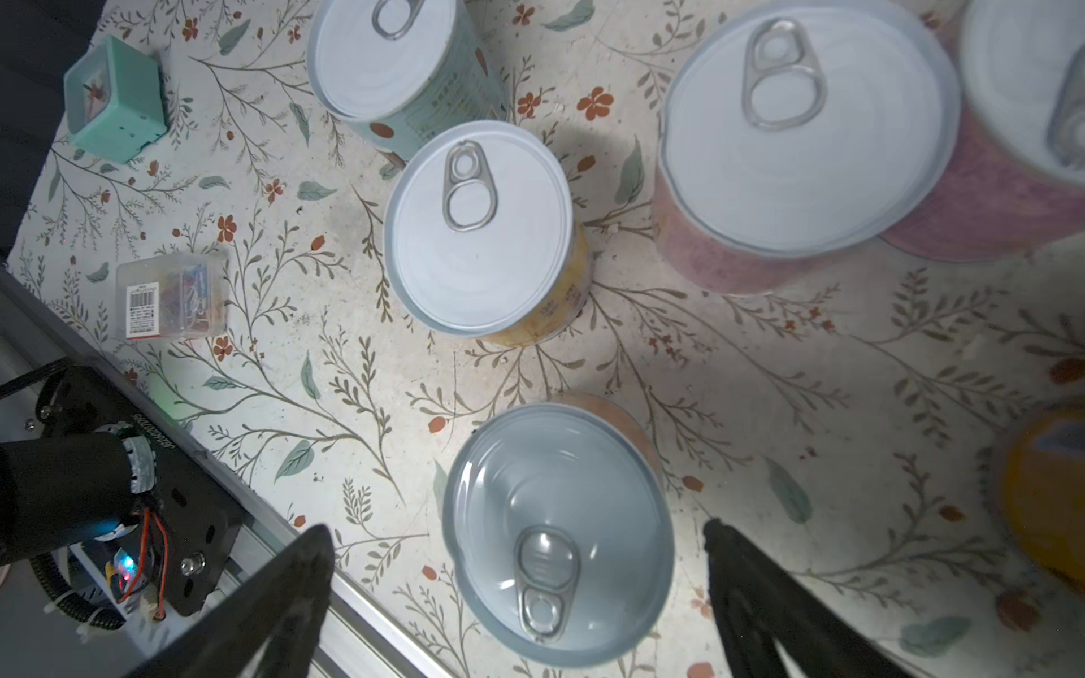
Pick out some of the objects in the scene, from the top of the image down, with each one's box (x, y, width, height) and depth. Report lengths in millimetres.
1. tin can: [654, 0, 306, 294], 111 mm
2. tin can: [307, 0, 201, 168], 155 mm
3. turquoise plastic box: [64, 35, 103, 128], 266 mm
4. tin can: [385, 121, 206, 226], 138 mm
5. clear plastic box: [115, 253, 112, 87], 233 mm
6. tin can: [442, 394, 233, 273], 120 mm

